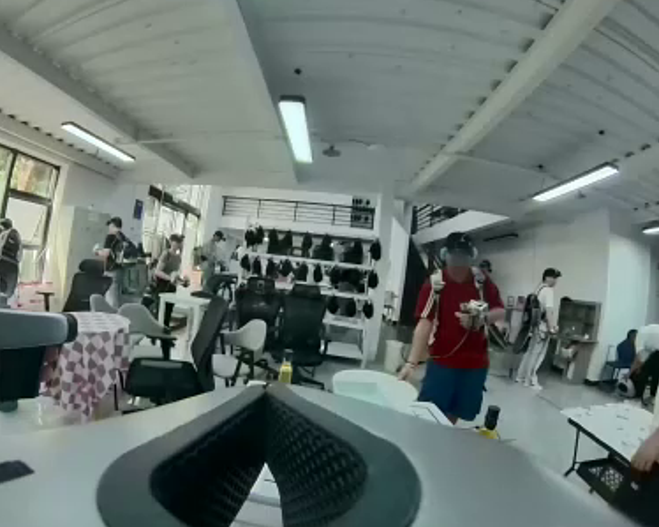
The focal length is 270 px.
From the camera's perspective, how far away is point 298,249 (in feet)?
12.73

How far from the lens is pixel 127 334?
4.879 feet

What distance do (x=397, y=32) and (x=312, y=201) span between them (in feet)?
13.39

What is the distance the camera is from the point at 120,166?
3.89 metres

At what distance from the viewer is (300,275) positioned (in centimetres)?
377.3

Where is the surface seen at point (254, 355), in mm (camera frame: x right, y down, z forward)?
(-576, 741, 2006)

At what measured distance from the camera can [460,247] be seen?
65.38 inches

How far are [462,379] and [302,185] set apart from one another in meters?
3.63

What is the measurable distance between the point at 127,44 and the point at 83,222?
11.189ft

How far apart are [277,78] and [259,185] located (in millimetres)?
2465

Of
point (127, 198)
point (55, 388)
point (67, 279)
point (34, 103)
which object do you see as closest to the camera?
point (55, 388)

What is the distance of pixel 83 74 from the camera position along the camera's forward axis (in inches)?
59.48

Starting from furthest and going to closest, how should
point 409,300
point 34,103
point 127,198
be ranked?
point 409,300, point 127,198, point 34,103

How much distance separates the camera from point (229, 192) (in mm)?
5094

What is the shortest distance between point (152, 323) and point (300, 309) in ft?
5.23

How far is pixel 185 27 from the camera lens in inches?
52.05

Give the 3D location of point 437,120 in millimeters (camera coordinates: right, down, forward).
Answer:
(1164, -1436, 2561)

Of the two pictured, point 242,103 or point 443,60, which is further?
point 242,103

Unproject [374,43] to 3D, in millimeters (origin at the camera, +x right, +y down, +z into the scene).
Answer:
(399, -1562, 1623)

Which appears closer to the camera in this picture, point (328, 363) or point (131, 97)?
point (131, 97)

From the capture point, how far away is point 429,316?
1.81 m

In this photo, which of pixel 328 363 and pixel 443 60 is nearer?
pixel 443 60

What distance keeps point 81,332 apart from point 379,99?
303.9cm
